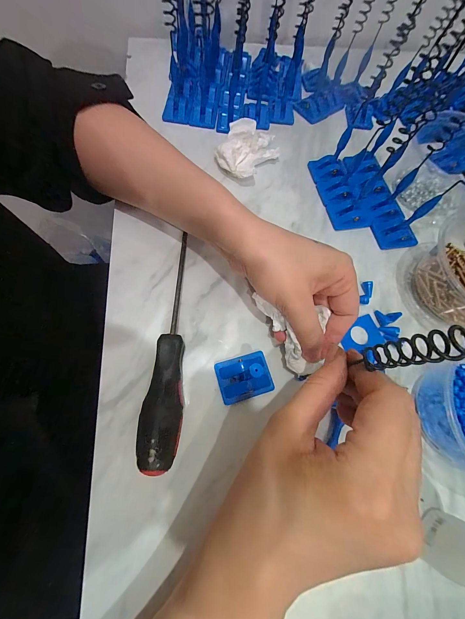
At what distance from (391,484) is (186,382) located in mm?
153

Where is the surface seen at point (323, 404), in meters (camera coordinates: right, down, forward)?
(0.051, 0.053, 0.148)

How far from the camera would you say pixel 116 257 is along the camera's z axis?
0.25m

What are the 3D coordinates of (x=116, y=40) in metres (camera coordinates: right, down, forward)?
(-0.183, -0.420, 0.372)

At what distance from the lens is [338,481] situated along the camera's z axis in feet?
0.35

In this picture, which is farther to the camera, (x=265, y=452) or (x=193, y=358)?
(x=193, y=358)

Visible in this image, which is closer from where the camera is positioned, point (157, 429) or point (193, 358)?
point (157, 429)

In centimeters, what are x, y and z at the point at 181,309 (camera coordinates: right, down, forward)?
(-4.8, -0.1, 23.4)

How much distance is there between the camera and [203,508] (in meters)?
0.19

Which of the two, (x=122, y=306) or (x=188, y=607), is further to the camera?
(x=122, y=306)

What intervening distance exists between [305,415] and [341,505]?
1.75 inches

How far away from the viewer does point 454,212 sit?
0.28 meters

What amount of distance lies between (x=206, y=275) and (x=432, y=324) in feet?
0.74

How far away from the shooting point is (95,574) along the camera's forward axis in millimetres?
170

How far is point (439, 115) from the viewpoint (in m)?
0.27

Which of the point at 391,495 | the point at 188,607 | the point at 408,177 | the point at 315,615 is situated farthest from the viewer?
the point at 408,177

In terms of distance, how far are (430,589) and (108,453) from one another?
24.4 centimetres

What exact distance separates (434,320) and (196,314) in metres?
0.23

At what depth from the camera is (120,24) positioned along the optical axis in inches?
13.26

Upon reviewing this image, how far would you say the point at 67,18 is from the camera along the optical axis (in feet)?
1.23

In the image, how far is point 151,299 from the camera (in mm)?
237

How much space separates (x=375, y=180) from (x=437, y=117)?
0.284 feet

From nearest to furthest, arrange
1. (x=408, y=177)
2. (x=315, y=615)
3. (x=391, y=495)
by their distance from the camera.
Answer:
(x=391, y=495) < (x=315, y=615) < (x=408, y=177)
